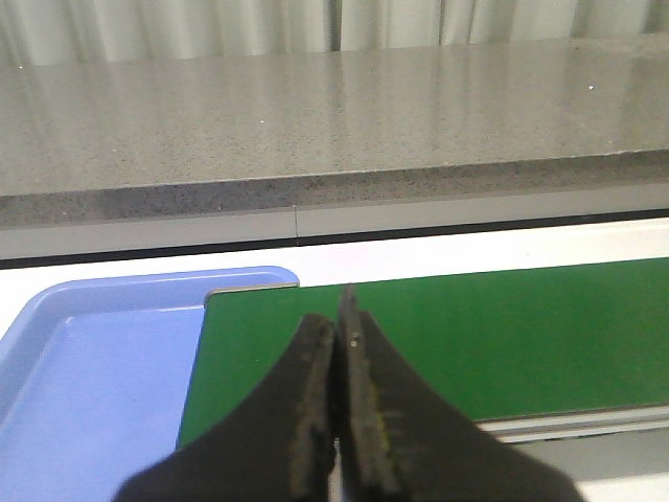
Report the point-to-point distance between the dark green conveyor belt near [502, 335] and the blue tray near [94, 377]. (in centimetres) roughly 33.6 cm
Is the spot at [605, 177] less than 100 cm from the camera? yes
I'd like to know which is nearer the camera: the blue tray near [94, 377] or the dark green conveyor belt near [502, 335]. the dark green conveyor belt
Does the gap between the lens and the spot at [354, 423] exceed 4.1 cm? yes
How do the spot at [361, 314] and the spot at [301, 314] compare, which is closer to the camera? the spot at [361, 314]
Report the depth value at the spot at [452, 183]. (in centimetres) roughly 59.1 cm
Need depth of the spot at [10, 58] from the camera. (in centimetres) roughly 107.0 cm
